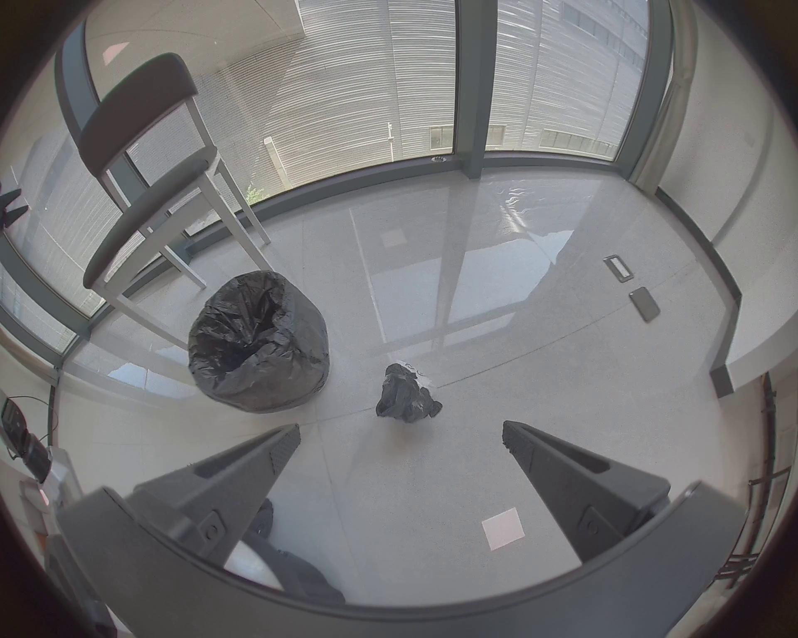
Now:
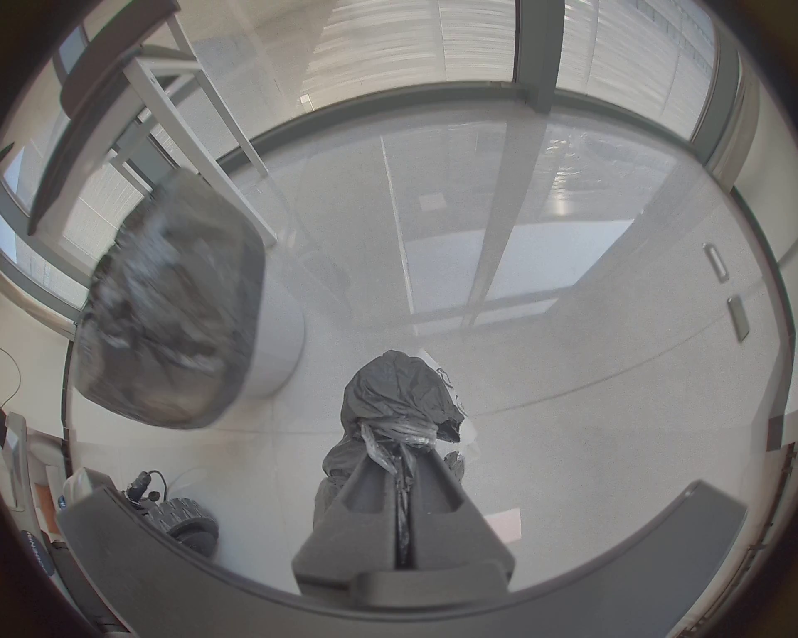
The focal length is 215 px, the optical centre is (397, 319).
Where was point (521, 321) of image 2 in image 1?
[453, 336]
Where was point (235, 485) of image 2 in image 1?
[287, 466]
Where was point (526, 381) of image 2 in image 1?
[458, 367]
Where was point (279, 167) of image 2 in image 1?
[272, 233]
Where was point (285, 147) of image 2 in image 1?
[278, 214]
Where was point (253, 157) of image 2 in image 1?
[256, 224]
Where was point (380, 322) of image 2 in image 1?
[375, 345]
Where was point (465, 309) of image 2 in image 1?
[421, 333]
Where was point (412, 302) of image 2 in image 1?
[391, 332]
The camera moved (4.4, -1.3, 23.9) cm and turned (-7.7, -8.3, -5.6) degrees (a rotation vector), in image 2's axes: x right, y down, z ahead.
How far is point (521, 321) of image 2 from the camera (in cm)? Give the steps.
Match in image 1: (453, 336)
Lens distortion: too large to triangulate
Depth: about 26.7 cm
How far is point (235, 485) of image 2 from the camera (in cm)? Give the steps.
Match in image 1: (287, 466)
Lens distortion: too large to triangulate
Depth: about 24.1 cm
